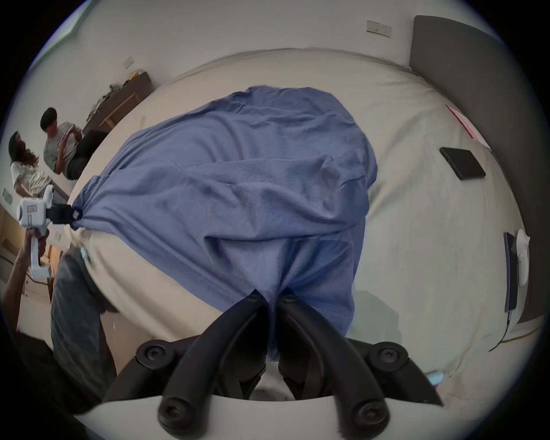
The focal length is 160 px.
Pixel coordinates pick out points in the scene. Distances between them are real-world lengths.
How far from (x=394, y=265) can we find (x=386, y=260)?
10mm

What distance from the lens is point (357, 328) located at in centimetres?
10.9

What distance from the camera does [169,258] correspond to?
6.33 inches

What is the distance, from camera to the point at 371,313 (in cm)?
11.2

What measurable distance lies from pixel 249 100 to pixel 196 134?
0.140 m

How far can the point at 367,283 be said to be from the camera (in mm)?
124

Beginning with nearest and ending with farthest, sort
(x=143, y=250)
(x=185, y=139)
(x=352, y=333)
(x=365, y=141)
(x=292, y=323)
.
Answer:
(x=292, y=323)
(x=352, y=333)
(x=143, y=250)
(x=365, y=141)
(x=185, y=139)

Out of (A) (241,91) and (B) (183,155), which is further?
(A) (241,91)

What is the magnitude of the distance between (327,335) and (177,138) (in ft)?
1.186

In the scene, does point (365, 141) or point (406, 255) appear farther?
point (365, 141)

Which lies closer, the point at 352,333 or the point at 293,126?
the point at 352,333

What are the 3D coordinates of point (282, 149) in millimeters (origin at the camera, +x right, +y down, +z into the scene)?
(10, -93, 201)

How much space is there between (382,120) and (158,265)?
1.365ft

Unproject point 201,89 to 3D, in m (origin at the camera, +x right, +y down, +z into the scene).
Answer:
(-0.267, -0.475, 0.422)

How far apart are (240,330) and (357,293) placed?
0.107 meters

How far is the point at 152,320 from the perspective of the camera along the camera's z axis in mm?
131

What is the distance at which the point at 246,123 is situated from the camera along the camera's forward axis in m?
0.240

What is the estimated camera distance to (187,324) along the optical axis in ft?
0.426

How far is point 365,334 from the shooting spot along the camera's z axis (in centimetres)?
10.5

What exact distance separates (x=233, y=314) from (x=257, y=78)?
568mm

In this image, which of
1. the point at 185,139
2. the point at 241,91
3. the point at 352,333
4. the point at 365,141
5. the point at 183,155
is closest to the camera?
the point at 352,333

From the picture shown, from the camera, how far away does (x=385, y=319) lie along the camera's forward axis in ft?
0.350

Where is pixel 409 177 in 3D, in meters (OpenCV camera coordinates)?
(0.178, -0.057, 0.162)
